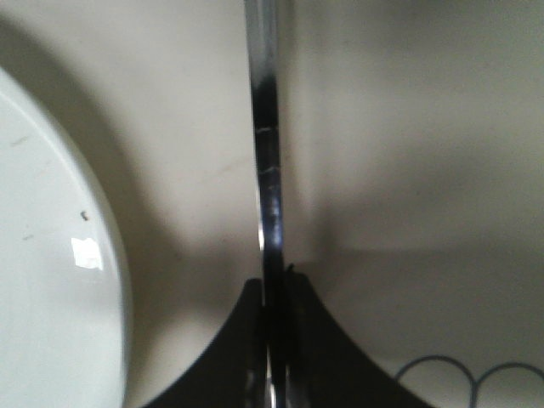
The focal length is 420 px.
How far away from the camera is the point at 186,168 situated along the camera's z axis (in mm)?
126

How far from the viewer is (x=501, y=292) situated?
0.12 m

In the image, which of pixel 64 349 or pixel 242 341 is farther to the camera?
pixel 64 349

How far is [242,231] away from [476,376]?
81 millimetres

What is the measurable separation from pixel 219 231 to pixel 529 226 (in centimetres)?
8.7

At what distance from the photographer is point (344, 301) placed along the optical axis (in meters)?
0.12

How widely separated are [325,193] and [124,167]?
0.201 ft

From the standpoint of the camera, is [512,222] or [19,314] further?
[19,314]

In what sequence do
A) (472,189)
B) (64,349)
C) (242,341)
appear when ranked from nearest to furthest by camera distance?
(242,341) → (472,189) → (64,349)

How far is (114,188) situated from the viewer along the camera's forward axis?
0.13m

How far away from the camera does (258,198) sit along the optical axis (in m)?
0.12

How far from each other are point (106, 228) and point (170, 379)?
0.06 metres

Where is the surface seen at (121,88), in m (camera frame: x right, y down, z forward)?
(-0.044, -0.031, 0.125)

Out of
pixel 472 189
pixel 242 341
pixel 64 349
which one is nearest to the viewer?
pixel 242 341

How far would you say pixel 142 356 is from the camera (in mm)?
136

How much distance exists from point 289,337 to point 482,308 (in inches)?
2.39

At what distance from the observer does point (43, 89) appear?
0.13m

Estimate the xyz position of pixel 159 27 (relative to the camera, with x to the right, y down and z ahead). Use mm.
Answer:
(-32, -48, 121)

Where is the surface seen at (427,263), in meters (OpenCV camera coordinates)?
(0.045, 0.020, 0.120)

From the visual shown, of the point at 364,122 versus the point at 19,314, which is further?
the point at 19,314

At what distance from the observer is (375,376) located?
0.07 m

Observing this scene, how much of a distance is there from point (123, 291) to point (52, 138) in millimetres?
48

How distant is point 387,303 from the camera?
124 mm
